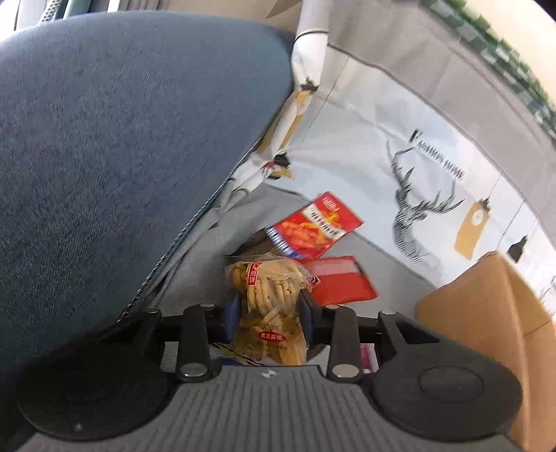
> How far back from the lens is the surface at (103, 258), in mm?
Close to 78 mm.
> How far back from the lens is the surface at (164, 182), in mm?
Close to 106 mm.
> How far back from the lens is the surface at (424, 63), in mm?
Close to 303 mm.
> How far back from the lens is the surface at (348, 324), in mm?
Close to 85 mm.
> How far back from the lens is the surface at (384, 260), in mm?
Close to 315 mm.
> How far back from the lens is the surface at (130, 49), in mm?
Close to 85 mm.
